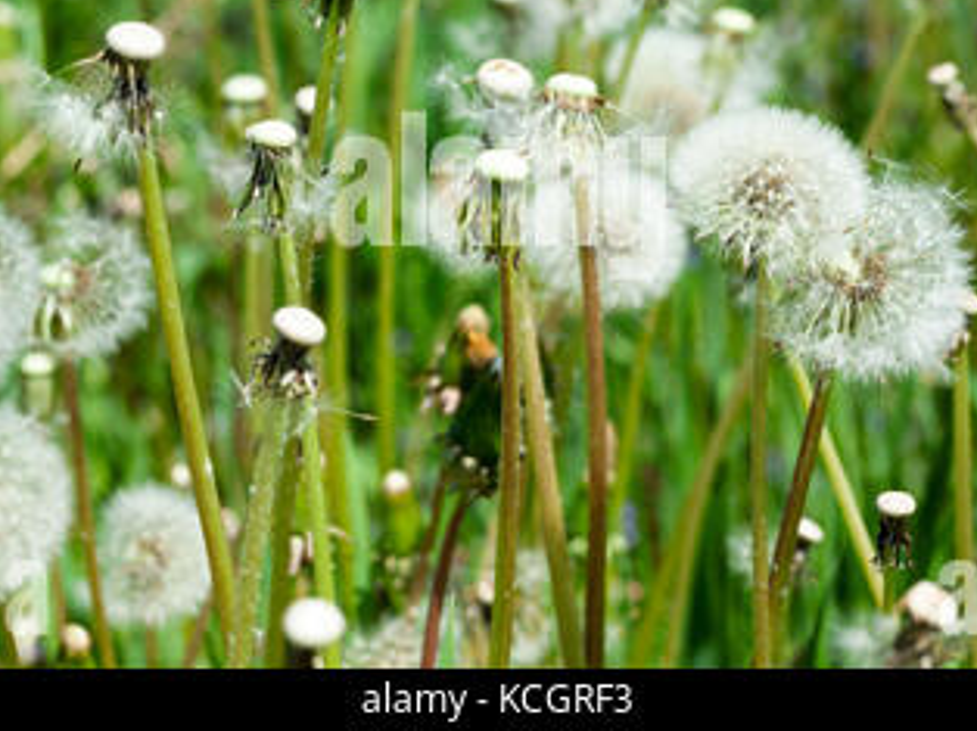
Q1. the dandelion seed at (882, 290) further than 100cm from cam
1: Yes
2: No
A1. 2: No

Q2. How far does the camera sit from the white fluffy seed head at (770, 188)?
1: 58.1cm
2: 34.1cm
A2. 1: 58.1cm

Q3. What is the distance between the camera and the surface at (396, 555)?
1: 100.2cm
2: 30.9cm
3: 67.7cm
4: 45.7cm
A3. 3: 67.7cm

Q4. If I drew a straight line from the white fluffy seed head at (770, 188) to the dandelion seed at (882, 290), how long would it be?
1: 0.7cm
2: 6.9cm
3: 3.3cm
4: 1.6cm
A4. 3: 3.3cm

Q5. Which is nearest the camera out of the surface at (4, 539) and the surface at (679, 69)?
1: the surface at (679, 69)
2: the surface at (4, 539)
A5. 2: the surface at (4, 539)

